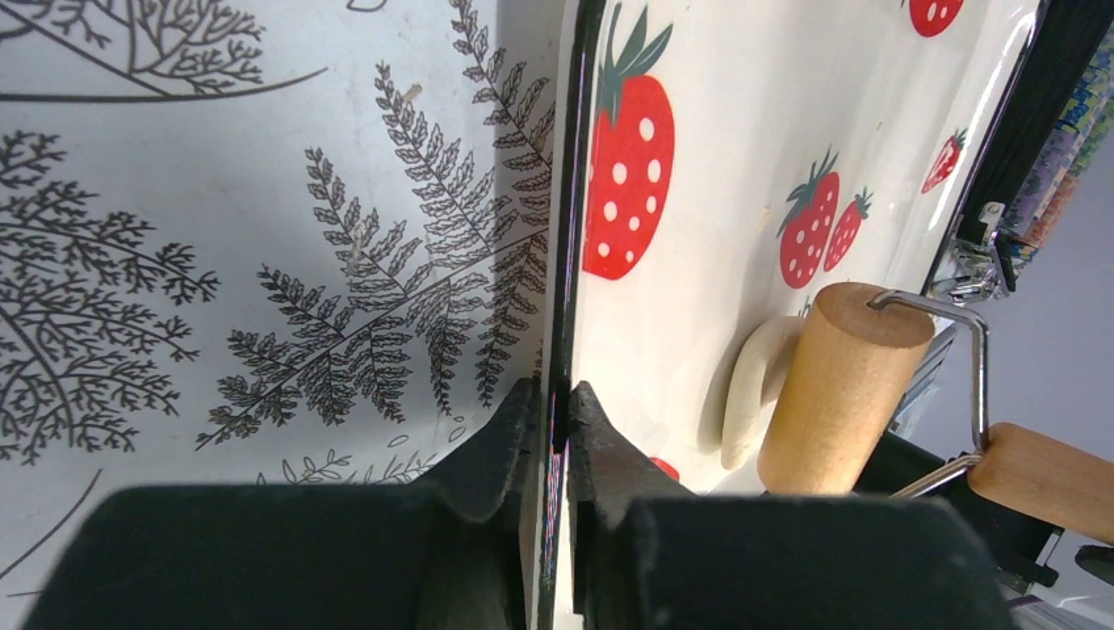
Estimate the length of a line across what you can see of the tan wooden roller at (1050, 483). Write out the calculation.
Real size ~ 2.8 cm
Edges: (1037, 517), (1066, 444)
Apparent size = sqrt((1066 - 1037)**2 + (517 - 444)**2) = 79 px
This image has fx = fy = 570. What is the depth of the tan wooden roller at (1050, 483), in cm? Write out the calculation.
Distance from the camera = focal length * real size / apparent size = 570 * 2.8 / 79 = 20.2 cm
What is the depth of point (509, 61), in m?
0.108
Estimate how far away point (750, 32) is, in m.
0.148
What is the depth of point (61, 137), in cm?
6.9
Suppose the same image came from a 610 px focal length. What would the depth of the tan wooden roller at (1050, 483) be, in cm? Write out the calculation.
Distance from the camera = focal length * real size / apparent size = 610 * 2.8 / 79 = 21.6 cm
